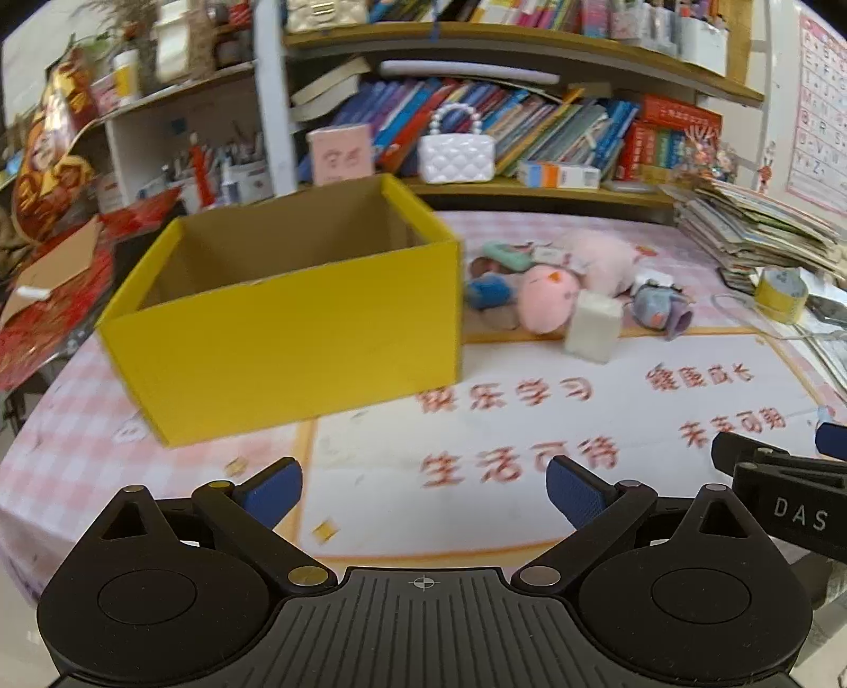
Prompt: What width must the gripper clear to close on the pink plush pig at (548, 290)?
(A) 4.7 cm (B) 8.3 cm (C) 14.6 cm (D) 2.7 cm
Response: A

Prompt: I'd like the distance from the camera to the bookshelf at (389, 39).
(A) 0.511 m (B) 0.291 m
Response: A

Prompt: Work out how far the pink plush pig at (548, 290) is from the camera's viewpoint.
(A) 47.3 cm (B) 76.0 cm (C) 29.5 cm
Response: C

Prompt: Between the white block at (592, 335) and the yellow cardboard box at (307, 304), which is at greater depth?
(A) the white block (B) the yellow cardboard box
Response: A

